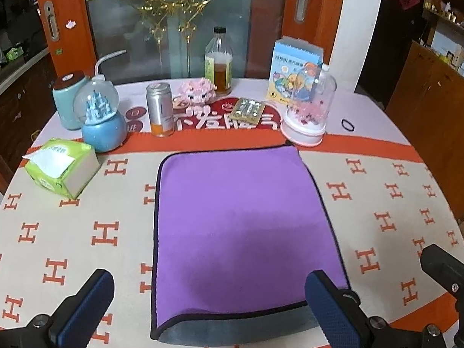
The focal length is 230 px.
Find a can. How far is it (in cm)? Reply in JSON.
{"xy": [161, 113], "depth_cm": 44.2}
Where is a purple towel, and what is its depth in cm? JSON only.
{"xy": [242, 229], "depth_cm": 35.5}
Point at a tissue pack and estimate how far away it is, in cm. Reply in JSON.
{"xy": [64, 166], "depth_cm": 35.2}
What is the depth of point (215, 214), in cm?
37.0
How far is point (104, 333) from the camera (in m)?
0.261
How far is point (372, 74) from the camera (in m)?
2.050
